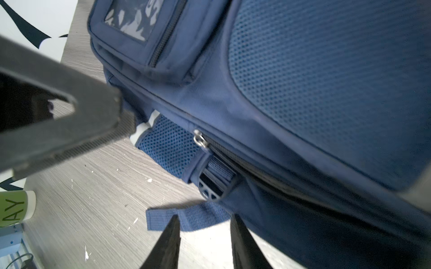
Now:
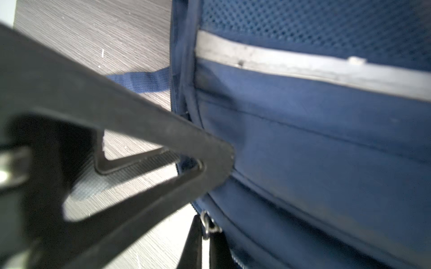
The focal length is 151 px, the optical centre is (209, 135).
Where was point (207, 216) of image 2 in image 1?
moved
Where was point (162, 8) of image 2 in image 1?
hidden
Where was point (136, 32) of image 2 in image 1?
hidden
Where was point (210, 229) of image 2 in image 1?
moved
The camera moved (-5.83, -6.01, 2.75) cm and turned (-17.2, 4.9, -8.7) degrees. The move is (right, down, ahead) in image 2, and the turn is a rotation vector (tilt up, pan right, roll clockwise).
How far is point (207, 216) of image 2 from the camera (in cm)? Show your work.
In image 1: it moved, so can't triangulate
Depth by eye ~ 8.7 cm
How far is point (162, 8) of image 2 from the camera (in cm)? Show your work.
In image 1: hidden, so can't triangulate
Depth by eye ~ 17.3 cm
